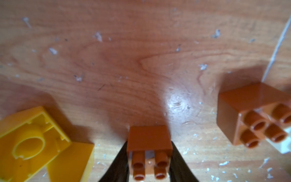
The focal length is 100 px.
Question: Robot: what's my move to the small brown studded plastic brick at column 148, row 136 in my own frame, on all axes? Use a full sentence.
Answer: The three-part move needed to put the fingertips on the small brown studded plastic brick at column 148, row 136 is 0.1 cm to the right, 2.1 cm up and 0.8 cm back.

